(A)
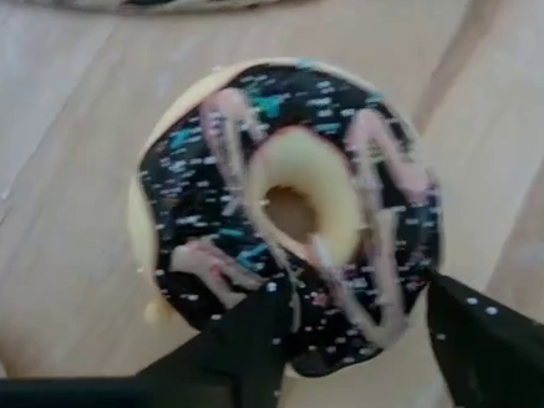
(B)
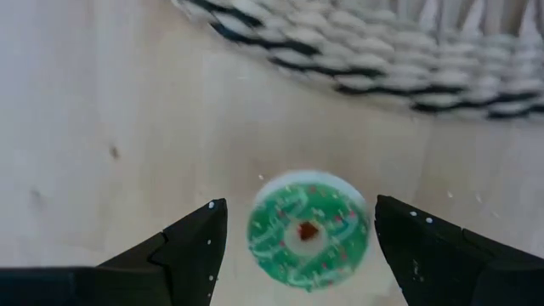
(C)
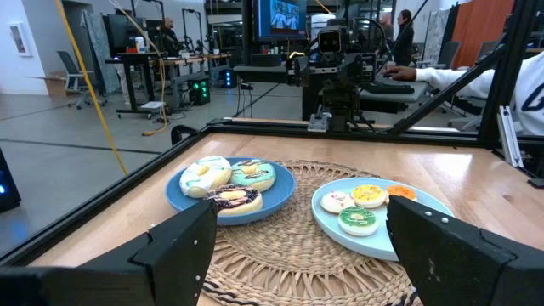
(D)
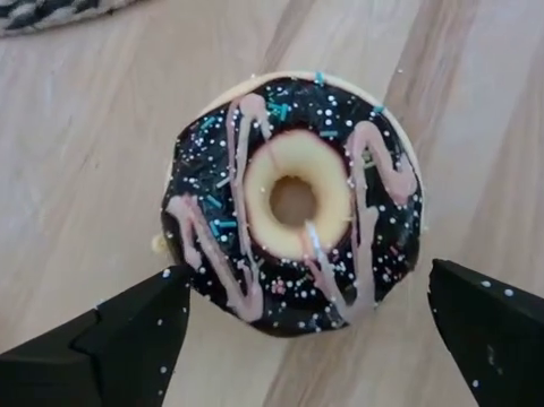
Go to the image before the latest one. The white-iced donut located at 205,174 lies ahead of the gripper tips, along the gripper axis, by 29.6 cm.
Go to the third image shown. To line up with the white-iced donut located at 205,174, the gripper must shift left.
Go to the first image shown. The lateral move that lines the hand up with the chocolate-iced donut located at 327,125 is 0.8 cm left.
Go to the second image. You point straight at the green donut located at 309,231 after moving 0.3 cm right and 0.7 cm down.
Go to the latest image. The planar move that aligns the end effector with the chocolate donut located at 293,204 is 0.4 cm left and 1.9 cm up.
